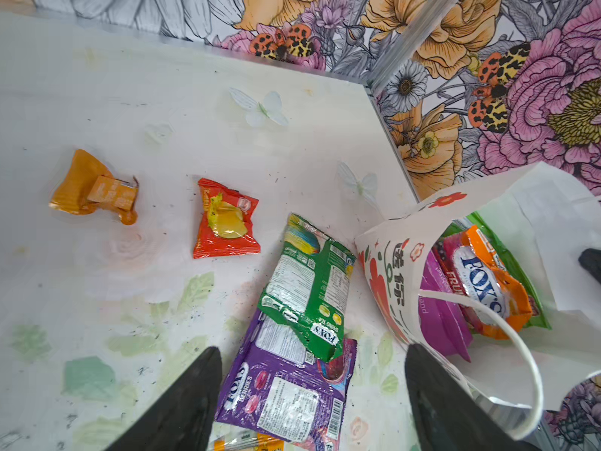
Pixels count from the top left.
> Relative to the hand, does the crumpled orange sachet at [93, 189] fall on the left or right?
left
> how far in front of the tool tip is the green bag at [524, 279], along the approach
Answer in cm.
~16.3 centimeters
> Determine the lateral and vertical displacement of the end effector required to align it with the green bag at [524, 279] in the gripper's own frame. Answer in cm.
right 23.4 centimeters; down 9.8 centimeters
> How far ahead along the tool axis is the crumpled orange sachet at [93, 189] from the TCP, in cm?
~20.6 centimeters
